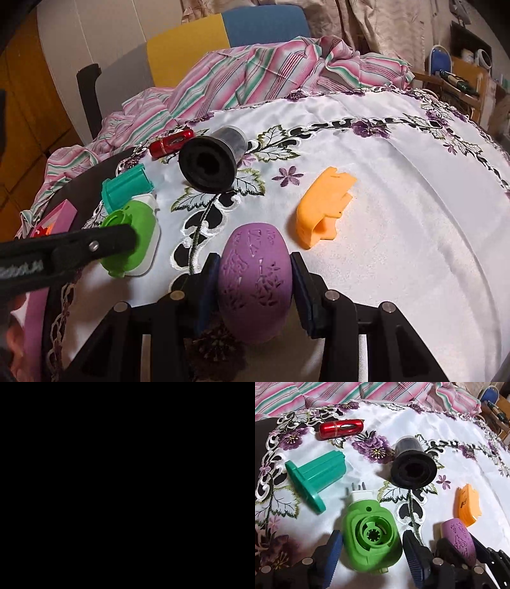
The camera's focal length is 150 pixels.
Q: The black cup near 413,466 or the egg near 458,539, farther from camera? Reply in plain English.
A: As for the black cup near 413,466 and the egg near 458,539, the farther away is the black cup.
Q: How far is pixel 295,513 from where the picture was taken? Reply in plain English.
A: From the viewpoint of this photo, pixel 295,513 is 135 mm away.
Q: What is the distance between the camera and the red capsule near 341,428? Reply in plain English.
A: Along the camera's viewing axis, the red capsule near 341,428 is 208 mm out.
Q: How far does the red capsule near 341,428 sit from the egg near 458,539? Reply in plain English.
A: The Euclidean distance from the egg near 458,539 to the red capsule near 341,428 measures 222 mm.
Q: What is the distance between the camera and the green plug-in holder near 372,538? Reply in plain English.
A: Relative to the camera, the green plug-in holder near 372,538 sits at a depth of 113 mm.
